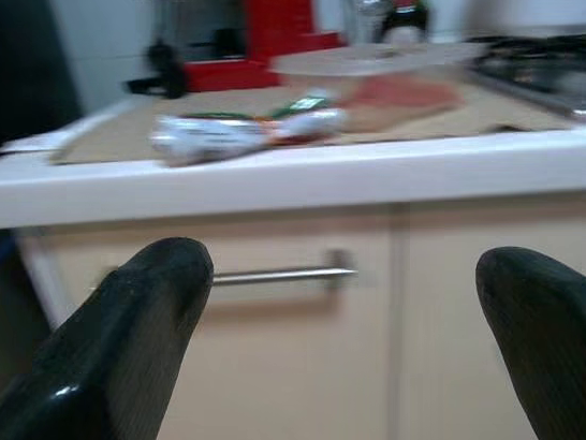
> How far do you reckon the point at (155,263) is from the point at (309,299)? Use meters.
Approx. 0.333 m
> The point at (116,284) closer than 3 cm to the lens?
No
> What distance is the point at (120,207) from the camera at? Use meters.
Approx. 0.356 m
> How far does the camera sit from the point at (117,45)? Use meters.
Approx. 0.837 m
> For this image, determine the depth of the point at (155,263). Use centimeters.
Approx. 8.3 cm
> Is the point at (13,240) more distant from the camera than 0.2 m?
Yes
